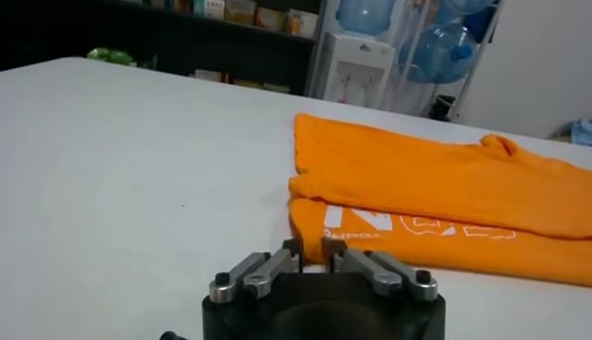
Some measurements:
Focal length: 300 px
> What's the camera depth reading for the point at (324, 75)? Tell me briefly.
The point at (324, 75) sits about 59.2 in away.
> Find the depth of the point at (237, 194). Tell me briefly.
Maybe 10.7 in.
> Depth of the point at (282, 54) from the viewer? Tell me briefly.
Around 66.7 in.
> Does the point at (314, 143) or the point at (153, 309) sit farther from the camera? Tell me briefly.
I think the point at (314, 143).
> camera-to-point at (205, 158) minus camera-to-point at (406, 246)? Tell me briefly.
Something like 3.1 in.
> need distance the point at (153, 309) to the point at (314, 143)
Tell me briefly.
~10.8 in
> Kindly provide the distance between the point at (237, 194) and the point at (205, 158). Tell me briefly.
About 2.9 in.
